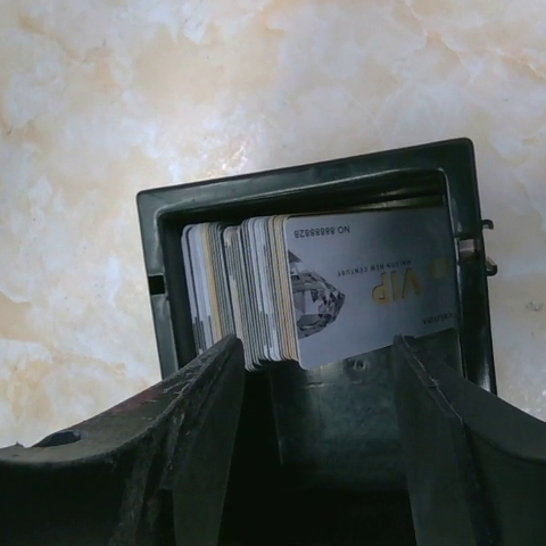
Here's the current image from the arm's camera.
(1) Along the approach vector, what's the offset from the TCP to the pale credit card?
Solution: 4.9 cm
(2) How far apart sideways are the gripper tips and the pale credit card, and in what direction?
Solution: right 1.9 cm
